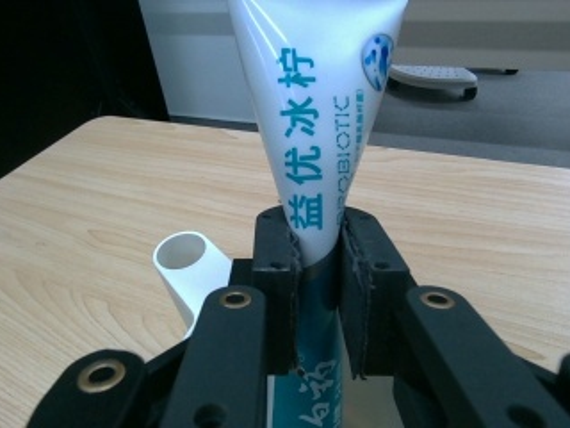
1. Say the depth of the surface at (29,186). Give it in centimetres.
It's about 38.5 centimeters away.
2. Say the depth of the surface at (421,131). Give it in centimetres.
It's about 154.0 centimeters away.
3. Say the depth of the surface at (481,207). Give it in centimetres.
It's about 29.7 centimeters away.
